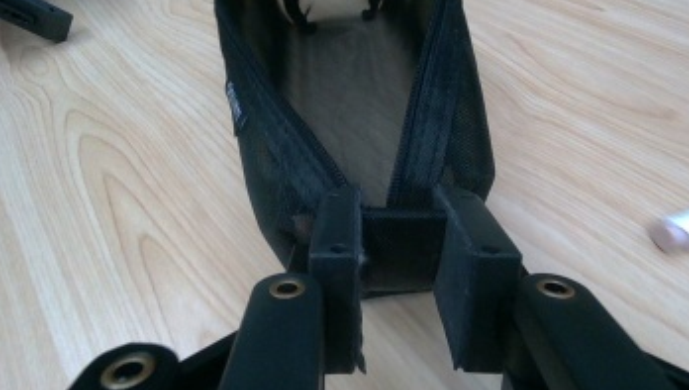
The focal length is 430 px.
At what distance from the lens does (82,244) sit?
0.193 meters

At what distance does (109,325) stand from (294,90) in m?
0.142

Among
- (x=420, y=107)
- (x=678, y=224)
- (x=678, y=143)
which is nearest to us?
(x=420, y=107)

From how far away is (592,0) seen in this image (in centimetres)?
26.5

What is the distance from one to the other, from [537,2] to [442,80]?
0.184 m

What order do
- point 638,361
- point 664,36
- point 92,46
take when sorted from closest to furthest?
1. point 638,361
2. point 664,36
3. point 92,46

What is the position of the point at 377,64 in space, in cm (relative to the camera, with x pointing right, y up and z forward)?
(1.9, 7.4, 24.4)

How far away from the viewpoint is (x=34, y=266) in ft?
0.617

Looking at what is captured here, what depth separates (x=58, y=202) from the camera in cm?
21.0

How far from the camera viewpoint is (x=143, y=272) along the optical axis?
7.09 inches

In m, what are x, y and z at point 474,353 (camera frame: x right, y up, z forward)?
(0.024, -0.030, 0.079)

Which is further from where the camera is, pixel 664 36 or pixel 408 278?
pixel 664 36

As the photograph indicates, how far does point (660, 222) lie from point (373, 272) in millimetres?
127

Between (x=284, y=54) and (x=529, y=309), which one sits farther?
(x=284, y=54)

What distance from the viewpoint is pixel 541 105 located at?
8.37 inches

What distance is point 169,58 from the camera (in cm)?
27.7

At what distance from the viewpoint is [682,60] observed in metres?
0.222

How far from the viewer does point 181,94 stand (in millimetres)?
252

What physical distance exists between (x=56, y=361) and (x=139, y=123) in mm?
129

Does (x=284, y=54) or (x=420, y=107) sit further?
(x=284, y=54)

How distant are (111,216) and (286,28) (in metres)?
0.144

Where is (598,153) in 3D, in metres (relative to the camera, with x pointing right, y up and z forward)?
(0.115, 0.019, 0.191)

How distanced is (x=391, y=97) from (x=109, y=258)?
15.4cm
